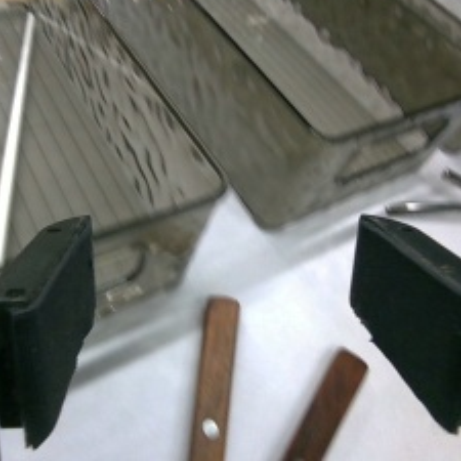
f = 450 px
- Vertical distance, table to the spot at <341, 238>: 0.0 cm.
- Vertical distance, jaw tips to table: 10.8 cm.
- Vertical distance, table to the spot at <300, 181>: 4.6 cm.
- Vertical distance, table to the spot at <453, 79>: 6.2 cm.
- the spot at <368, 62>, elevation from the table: 3.1 cm.
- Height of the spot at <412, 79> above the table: 4.4 cm.
